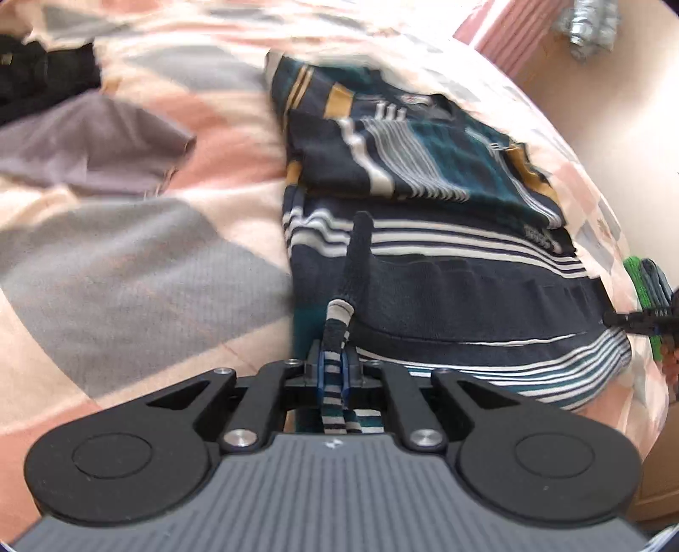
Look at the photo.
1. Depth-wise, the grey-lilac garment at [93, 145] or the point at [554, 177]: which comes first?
the grey-lilac garment at [93, 145]
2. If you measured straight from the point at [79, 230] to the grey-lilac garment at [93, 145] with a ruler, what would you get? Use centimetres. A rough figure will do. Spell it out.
ten centimetres
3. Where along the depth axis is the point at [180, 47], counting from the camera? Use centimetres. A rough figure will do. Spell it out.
twenty-eight centimetres
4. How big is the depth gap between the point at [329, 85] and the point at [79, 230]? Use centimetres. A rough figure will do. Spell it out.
nineteen centimetres
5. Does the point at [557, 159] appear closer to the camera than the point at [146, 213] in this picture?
no
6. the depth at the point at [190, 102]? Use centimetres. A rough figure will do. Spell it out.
twenty-four centimetres
